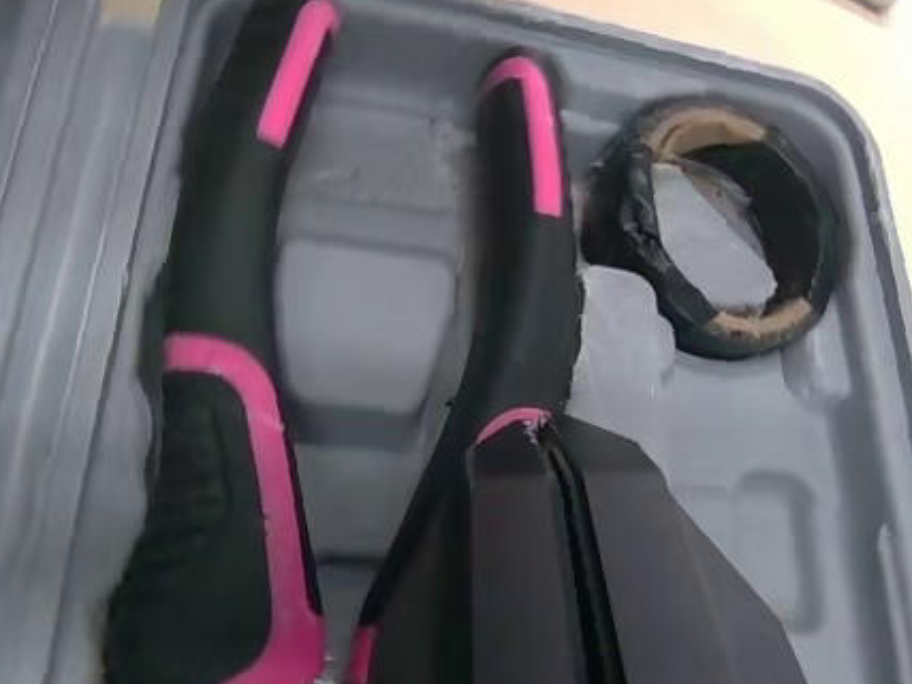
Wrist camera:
**Question:** How much jaw opening does the small black tape roll require? Answer in centimeters. Format: JSON
**Answer:** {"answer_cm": 4.4}

